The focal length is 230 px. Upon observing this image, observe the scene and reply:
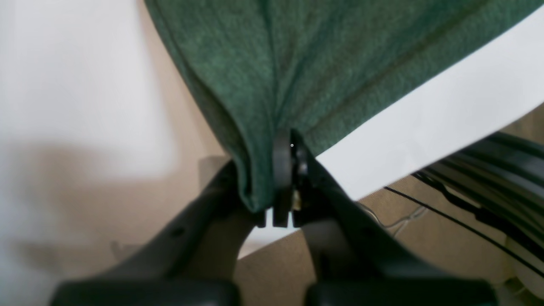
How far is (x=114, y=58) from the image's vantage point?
133mm

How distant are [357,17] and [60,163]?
0.207m

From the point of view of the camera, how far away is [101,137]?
0.476 ft

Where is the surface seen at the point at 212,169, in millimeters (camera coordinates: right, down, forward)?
(-44, 10, 159)

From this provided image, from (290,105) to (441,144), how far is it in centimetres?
11.7

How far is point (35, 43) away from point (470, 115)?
0.276 meters

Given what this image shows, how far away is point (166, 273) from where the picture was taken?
51mm

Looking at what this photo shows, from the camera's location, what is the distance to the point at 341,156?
16.4 cm

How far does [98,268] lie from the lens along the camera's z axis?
0.173m

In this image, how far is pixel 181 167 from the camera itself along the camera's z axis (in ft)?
0.513

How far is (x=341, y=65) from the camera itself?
0.427 ft

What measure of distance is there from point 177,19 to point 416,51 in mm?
139

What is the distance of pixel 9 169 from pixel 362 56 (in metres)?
0.230

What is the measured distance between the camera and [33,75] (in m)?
0.132

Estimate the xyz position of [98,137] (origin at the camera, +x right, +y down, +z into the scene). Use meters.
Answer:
(-0.112, -0.011, 0.145)

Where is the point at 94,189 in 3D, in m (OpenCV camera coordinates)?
(-0.122, 0.023, 0.154)

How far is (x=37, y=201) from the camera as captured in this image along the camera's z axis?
0.152 m
